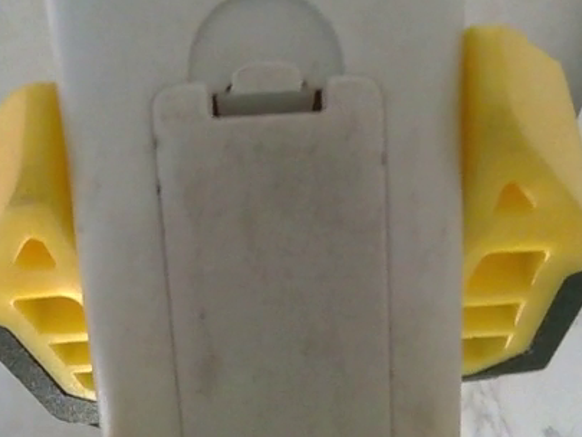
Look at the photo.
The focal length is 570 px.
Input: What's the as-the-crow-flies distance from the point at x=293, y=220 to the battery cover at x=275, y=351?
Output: About 0.6in.
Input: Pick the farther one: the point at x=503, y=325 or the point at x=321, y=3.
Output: The point at x=503, y=325.
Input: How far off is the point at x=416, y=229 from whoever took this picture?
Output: About 2.5in.
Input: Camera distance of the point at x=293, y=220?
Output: About 2.4in.
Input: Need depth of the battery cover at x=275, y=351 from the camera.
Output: About 2.4in.
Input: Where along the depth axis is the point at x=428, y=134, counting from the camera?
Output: About 2.5in.
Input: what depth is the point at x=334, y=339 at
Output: About 2.5in.
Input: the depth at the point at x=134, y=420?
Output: About 2.6in.
